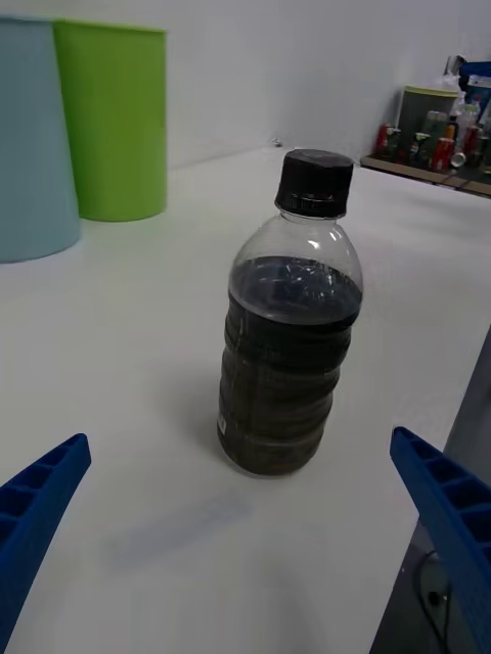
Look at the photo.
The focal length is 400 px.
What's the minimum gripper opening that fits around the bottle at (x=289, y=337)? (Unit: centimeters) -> About 6.3 centimeters.
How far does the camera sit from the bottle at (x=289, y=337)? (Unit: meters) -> 0.186 meters from the camera.
